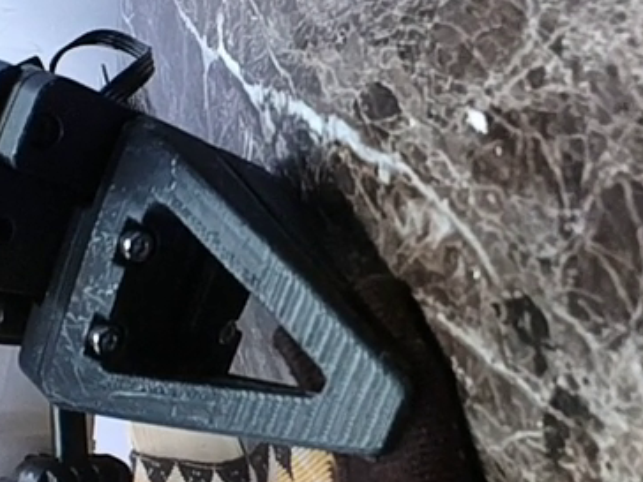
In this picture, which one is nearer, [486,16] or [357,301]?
[486,16]

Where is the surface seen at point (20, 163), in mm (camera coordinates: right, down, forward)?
(-58, -15, 106)

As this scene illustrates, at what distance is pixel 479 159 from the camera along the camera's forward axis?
0.308 feet

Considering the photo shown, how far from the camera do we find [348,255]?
0.473 feet

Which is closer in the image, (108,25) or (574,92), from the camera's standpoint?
(574,92)

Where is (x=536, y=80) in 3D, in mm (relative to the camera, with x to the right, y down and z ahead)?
(30, -23, 79)

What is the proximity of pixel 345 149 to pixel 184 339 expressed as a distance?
0.191ft

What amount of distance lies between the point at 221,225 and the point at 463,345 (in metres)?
0.05

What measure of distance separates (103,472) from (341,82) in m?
0.12

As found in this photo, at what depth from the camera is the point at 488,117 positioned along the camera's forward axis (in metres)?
0.09

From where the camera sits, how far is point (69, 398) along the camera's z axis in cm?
12.0

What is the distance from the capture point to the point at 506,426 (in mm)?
96

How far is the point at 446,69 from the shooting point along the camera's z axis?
0.10m

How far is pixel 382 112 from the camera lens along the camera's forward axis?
0.394ft

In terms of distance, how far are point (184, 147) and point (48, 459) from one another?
9.2 centimetres

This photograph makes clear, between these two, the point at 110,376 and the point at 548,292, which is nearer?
the point at 548,292

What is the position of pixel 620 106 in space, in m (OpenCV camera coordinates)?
(0.036, -0.017, 0.066)

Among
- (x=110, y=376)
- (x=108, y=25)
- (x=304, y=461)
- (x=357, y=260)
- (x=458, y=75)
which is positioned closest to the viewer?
(x=458, y=75)

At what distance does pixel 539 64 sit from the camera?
7.8 centimetres

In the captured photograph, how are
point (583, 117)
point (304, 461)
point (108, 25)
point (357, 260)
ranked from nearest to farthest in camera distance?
point (583, 117) → point (357, 260) → point (304, 461) → point (108, 25)

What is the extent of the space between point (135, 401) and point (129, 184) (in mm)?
43

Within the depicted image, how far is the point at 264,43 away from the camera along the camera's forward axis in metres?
0.18

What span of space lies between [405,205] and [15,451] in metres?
0.12
